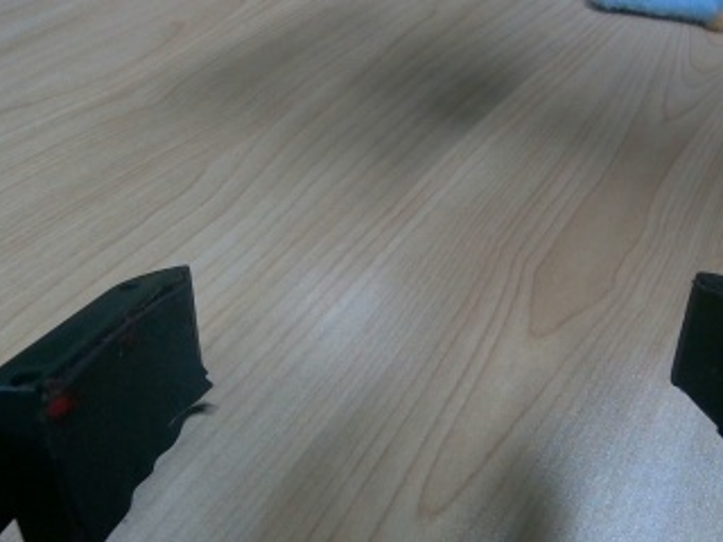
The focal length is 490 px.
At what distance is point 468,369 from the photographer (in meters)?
0.13

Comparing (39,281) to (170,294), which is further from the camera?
(39,281)

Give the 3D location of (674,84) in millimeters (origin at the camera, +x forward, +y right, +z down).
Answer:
(214, 143, -85)

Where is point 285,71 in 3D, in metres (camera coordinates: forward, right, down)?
(0.225, -0.034, -0.091)

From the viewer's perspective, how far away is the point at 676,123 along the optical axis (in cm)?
19.8

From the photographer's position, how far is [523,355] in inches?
5.36

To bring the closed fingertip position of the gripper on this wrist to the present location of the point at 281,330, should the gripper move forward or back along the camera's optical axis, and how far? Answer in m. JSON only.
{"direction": "forward", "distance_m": 0.031}

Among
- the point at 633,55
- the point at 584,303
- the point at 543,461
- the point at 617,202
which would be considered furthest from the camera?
the point at 633,55

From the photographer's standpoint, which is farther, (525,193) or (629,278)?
(525,193)

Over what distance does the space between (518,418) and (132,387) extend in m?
0.09

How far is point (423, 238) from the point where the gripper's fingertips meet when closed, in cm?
5.4

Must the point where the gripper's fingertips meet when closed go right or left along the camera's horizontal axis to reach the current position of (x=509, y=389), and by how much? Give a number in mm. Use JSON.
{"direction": "right", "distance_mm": 24}

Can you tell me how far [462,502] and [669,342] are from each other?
7.8 centimetres

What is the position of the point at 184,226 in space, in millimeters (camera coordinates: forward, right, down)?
(169, -59, -15)

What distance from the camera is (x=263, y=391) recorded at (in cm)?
13.2

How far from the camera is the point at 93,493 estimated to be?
0.217 ft

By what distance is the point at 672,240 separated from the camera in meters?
0.16

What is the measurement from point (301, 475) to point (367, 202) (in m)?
0.09

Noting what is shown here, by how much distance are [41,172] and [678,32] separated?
0.30m

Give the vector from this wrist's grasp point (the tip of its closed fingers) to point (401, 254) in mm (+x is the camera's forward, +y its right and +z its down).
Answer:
(47, -3, -13)

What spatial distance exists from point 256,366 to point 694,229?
15.2 cm

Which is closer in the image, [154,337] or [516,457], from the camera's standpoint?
[154,337]

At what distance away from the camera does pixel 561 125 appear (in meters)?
0.20

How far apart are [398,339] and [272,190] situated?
0.246 ft

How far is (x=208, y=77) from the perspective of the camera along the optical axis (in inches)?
8.77

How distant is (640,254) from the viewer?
0.514 ft

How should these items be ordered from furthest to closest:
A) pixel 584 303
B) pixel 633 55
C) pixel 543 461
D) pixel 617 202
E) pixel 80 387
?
pixel 633 55
pixel 617 202
pixel 584 303
pixel 543 461
pixel 80 387
